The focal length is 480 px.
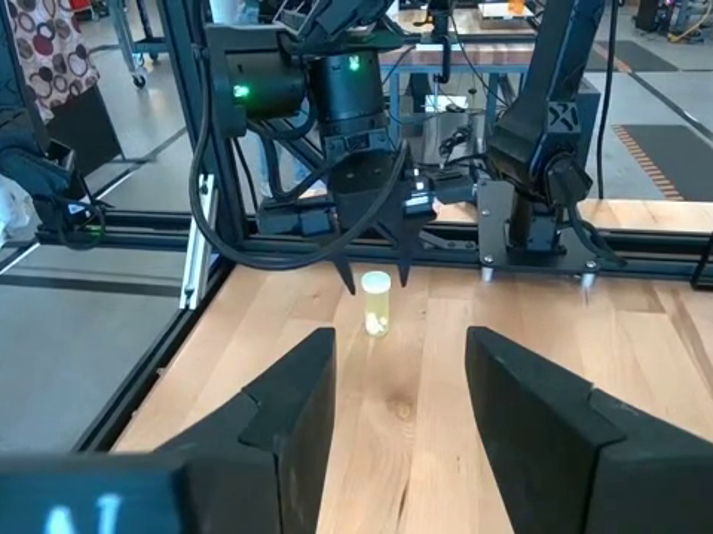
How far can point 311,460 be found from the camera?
7.6 centimetres

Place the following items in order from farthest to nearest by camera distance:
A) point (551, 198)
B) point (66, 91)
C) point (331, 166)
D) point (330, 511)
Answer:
point (66, 91) > point (551, 198) > point (331, 166) > point (330, 511)

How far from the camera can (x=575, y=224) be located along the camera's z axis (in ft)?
1.676

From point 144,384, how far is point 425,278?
1.000 feet

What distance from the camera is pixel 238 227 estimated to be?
0.584 m

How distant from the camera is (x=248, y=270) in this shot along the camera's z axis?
22.73 inches

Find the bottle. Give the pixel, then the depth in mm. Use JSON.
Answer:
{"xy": [376, 303], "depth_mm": 453}

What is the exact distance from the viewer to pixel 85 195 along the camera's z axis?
2.074 feet

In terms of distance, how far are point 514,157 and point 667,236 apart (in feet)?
0.755

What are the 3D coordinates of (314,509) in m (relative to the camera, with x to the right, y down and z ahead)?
(-0.007, 0.041, 0.081)

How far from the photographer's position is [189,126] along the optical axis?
0.508m

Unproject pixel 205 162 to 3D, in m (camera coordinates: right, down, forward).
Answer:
(-0.166, -0.116, 0.532)

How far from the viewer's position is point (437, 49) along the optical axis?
5.317 ft

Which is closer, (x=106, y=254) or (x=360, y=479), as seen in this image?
(x=360, y=479)

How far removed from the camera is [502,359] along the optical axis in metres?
0.089

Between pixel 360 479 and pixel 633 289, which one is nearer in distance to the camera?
pixel 360 479

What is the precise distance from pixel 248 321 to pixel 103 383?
143mm

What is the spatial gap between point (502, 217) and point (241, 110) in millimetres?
362
